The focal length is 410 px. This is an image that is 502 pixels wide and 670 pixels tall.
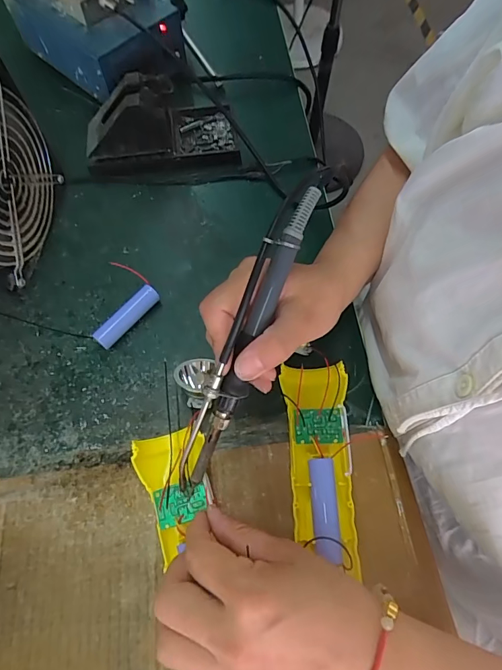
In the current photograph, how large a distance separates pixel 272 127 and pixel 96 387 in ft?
1.415

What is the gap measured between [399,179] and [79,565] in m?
0.375

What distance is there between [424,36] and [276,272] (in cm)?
144.4

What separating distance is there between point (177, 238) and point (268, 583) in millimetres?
300

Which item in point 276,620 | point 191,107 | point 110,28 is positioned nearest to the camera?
point 276,620

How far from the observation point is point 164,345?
0.351 metres

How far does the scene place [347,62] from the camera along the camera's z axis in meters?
1.010

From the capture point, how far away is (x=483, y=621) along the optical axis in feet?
1.025

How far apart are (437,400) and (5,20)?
0.493 meters

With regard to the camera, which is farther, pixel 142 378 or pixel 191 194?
pixel 191 194

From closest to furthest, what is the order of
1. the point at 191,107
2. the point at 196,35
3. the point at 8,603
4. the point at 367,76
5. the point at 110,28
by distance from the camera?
1. the point at 8,603
2. the point at 110,28
3. the point at 191,107
4. the point at 196,35
5. the point at 367,76

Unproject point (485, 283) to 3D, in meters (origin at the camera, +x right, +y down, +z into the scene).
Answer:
(0.125, -0.027, 0.216)

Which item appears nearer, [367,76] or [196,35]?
[196,35]

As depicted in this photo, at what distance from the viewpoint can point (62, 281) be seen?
367 mm

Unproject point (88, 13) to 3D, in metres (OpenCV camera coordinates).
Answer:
(-0.143, -0.283, 0.352)

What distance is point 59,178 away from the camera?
384 mm

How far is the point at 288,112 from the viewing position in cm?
53.9

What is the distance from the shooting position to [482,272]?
0.709 feet

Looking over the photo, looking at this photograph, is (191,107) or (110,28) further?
(191,107)

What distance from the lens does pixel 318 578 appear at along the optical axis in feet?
0.697

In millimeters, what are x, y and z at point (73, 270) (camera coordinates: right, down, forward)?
(-164, -60, 372)

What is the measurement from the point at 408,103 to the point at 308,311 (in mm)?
195

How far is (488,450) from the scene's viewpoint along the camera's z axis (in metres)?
0.214
